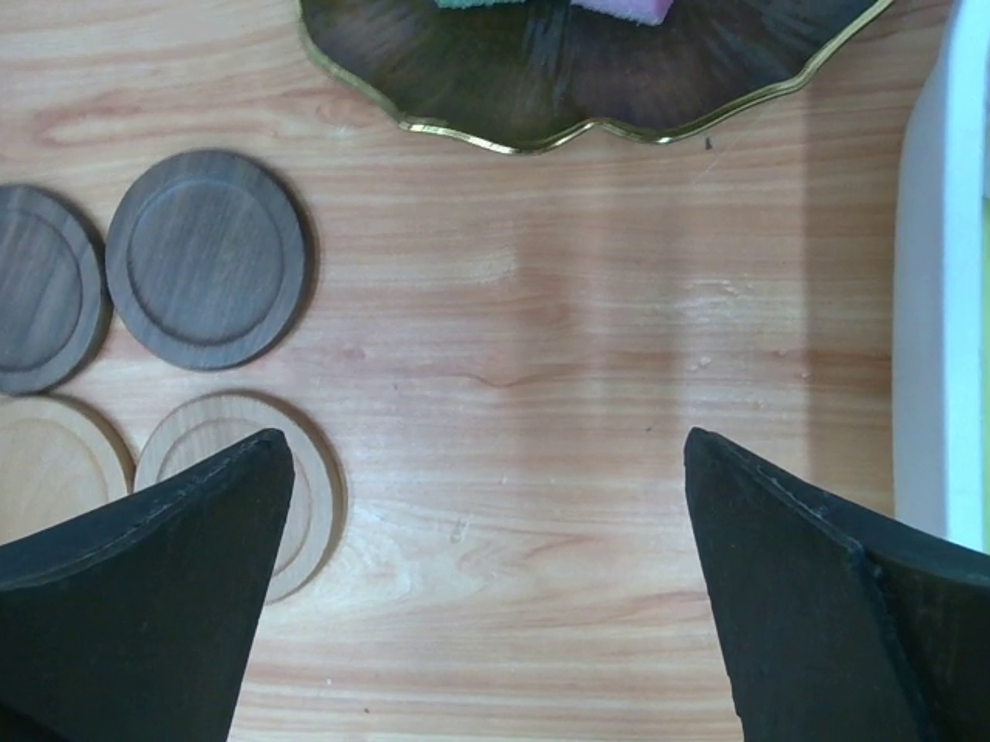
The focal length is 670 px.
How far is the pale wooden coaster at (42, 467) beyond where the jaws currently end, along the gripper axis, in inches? 3 in
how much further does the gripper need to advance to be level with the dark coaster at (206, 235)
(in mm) 132 mm
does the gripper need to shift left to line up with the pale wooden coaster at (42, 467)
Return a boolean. true
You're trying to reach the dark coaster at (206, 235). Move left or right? left
